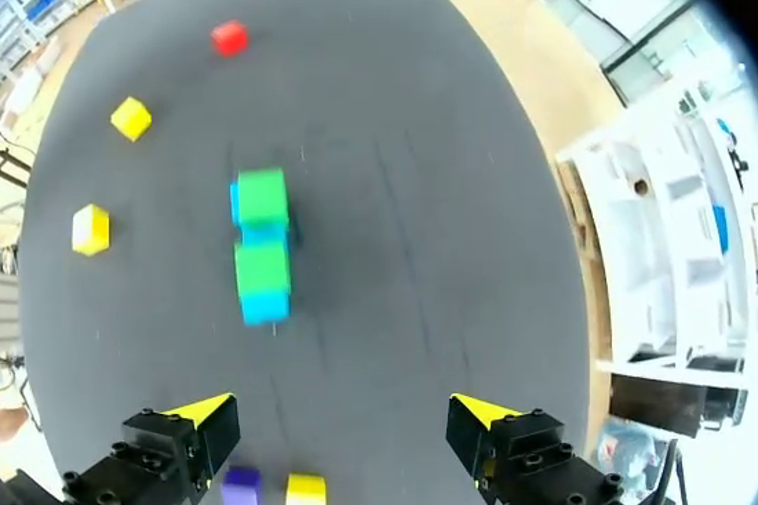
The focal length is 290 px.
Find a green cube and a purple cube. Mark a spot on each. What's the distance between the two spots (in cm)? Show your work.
Green cube: at (259, 264), depth: about 16.4 cm
Purple cube: at (241, 484), depth: about 18.3 cm
Difference in the image plane: about 17.1 cm
Depth difference = 18.3 - 16.4 = 1.9 cm
Distance = sqrt(difference in the image plane^2 + depth difference^2) = sqrt(17.1^2 + 1.9^2) = 17.2 cm
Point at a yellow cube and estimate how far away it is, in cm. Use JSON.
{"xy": [306, 491], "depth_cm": 19.2}
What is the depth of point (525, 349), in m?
0.242
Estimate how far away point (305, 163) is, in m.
0.228
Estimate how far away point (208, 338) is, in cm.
21.1
